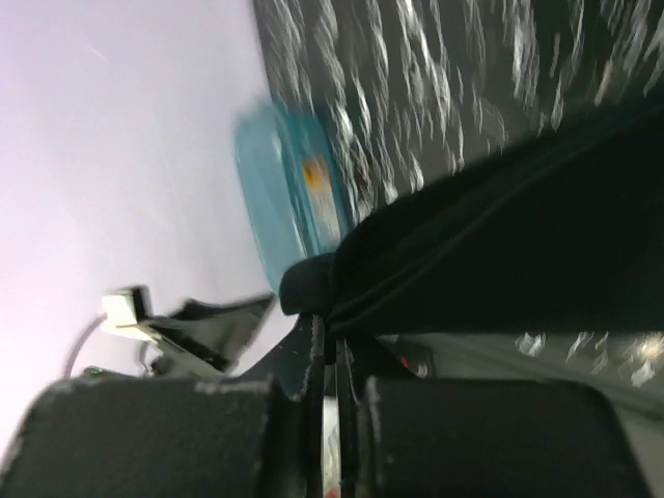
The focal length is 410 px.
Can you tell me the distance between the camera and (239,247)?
84.5 cm

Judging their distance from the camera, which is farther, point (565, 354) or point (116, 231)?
point (116, 231)

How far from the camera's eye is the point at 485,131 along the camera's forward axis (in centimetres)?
42.3

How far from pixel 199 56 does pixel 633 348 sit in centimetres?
81.1

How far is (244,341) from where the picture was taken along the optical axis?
0.44 m

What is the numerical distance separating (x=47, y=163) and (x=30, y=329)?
275 mm

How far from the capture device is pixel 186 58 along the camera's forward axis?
75.7 cm

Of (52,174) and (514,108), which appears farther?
(52,174)

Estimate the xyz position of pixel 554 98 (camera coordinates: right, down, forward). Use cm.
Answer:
(19.4, -13.8, 35.6)

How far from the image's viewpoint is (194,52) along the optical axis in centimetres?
76.4

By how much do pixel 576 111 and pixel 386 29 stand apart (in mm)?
263

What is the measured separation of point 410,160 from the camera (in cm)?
52.5

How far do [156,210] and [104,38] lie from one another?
0.30m

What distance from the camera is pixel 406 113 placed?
0.51 m

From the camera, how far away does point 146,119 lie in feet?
2.40

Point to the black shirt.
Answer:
(519, 249)

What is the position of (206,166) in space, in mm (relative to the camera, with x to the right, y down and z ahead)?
(-254, -171, 795)

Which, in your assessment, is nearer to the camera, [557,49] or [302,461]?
[302,461]
